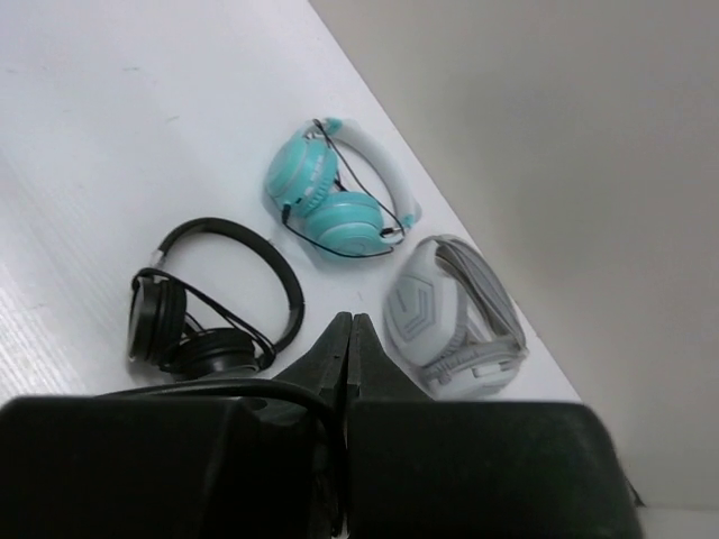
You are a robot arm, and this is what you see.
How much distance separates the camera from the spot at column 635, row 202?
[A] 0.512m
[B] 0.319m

A

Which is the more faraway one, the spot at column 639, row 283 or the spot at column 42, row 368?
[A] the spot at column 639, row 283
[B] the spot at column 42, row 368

A

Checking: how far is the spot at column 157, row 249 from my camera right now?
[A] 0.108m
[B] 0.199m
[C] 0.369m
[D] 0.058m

C

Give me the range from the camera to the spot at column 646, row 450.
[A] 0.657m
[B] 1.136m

A

